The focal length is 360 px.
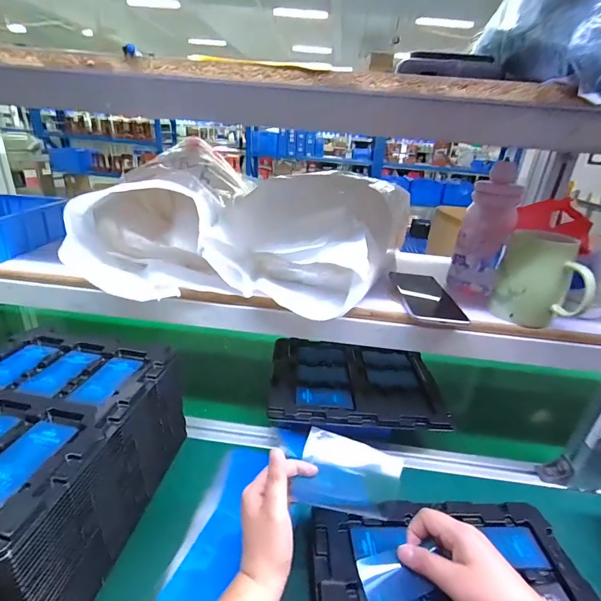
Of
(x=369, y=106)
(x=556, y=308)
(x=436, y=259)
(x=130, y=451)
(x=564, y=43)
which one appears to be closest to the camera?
(x=564, y=43)

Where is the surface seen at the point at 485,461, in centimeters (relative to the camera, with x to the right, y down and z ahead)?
(28.9, 25.1, 56.9)

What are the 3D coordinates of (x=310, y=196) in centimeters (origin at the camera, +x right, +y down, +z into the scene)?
(1.4, -14.9, 52.4)

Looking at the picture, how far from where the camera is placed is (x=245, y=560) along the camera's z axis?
1.132ft

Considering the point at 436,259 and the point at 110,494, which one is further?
the point at 436,259

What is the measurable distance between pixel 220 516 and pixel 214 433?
136 mm

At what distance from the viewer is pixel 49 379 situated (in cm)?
42.6

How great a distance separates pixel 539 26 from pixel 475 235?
0.854ft

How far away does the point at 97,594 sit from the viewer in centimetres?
37.8

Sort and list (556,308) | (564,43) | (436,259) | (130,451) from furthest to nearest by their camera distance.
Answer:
(436,259)
(556,308)
(130,451)
(564,43)

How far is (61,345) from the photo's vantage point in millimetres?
488

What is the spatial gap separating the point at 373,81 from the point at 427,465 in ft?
1.74

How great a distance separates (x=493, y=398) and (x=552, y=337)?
571mm

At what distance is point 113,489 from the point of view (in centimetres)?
38.4

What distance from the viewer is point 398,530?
0.41m

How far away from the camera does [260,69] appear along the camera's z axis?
34.8cm

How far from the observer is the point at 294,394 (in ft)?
1.90

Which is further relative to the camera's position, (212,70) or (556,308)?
(556,308)

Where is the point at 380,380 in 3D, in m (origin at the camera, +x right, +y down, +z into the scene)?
(0.146, 0.146, 0.666)

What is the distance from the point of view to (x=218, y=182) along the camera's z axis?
22.89 inches

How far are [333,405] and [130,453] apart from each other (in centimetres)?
28.0

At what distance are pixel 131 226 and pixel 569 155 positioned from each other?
2.523ft

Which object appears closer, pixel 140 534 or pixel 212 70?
pixel 212 70
